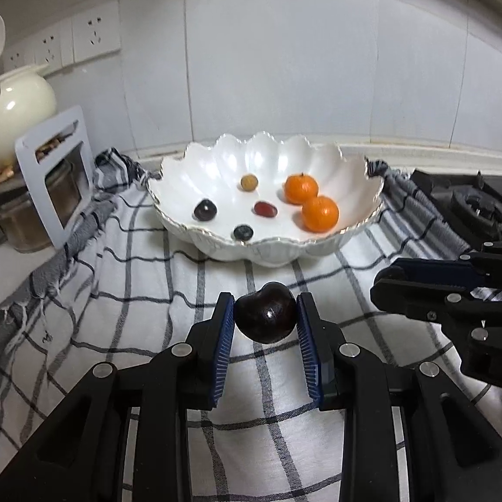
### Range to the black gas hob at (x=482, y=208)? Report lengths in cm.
29.9

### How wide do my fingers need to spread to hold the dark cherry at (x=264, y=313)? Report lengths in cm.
2.8

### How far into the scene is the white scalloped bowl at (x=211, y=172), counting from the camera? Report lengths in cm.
39.3

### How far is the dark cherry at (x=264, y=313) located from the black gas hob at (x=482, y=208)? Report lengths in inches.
14.9

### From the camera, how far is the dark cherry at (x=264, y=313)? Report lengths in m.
0.110

